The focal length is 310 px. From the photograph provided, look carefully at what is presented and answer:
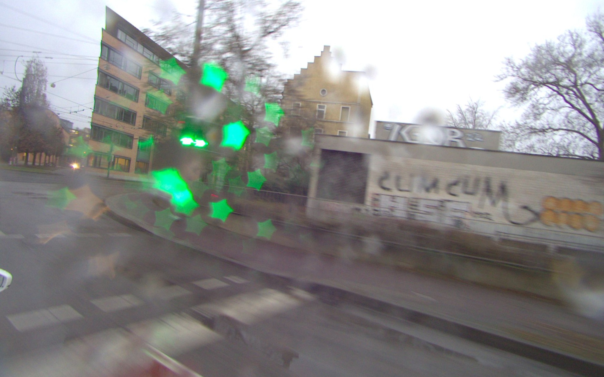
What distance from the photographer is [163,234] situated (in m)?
8.49

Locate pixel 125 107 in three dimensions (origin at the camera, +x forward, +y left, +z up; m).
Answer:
(46.29, 26.58, 12.80)

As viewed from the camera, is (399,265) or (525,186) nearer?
(399,265)

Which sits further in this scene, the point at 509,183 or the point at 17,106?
the point at 17,106

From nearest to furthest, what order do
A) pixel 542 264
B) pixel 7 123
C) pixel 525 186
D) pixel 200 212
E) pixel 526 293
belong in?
pixel 526 293
pixel 542 264
pixel 200 212
pixel 525 186
pixel 7 123

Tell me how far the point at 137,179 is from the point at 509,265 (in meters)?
53.7

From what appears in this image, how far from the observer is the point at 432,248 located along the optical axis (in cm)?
749

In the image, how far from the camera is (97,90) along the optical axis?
41160 mm

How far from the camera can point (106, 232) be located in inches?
301

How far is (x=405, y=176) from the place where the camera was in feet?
58.6

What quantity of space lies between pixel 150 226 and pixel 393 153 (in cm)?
1358

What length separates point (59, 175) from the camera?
35193 mm

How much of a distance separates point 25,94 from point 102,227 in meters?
39.6

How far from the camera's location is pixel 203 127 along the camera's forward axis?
925 cm

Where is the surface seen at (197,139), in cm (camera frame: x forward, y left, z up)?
(907, 310, 161)

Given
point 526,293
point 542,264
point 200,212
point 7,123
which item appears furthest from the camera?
point 7,123

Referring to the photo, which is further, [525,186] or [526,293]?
[525,186]

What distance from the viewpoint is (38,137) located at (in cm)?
4324

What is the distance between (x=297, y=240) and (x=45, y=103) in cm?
5305

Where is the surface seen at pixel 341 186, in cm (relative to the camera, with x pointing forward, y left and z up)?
(2317, -286, 78)

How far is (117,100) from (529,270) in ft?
169

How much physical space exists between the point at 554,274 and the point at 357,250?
13.0 feet

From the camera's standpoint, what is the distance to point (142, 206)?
1307 cm
